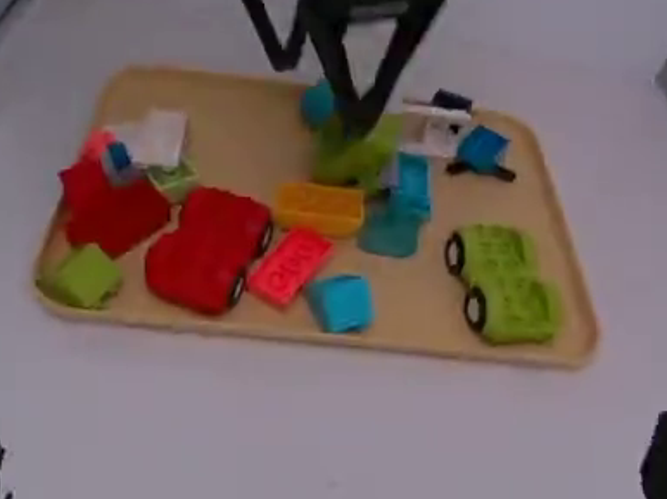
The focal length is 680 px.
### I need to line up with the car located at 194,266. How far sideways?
0.082 metres left

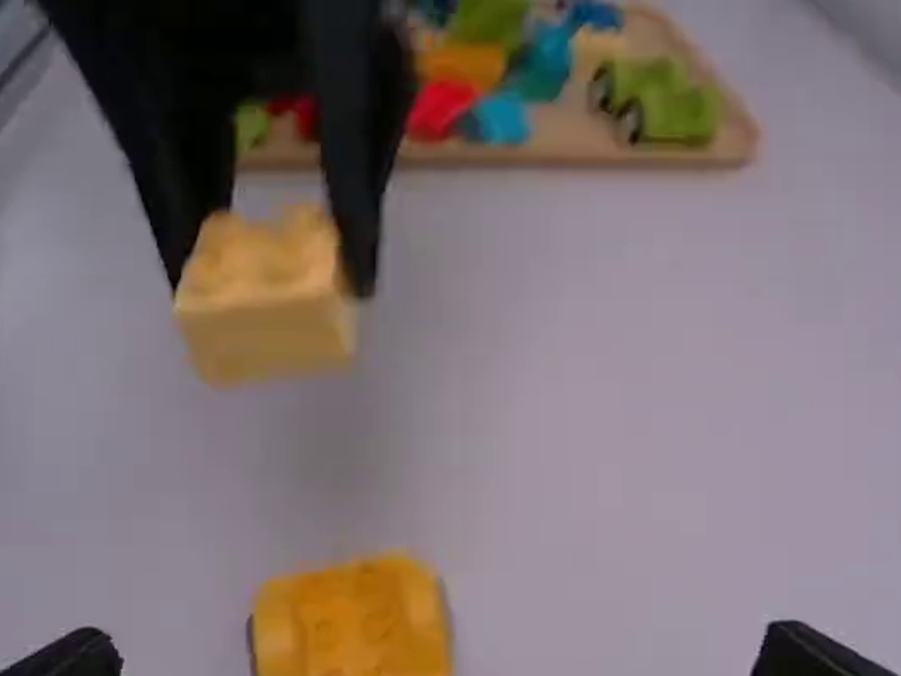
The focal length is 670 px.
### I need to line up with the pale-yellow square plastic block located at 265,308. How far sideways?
0.033 metres left

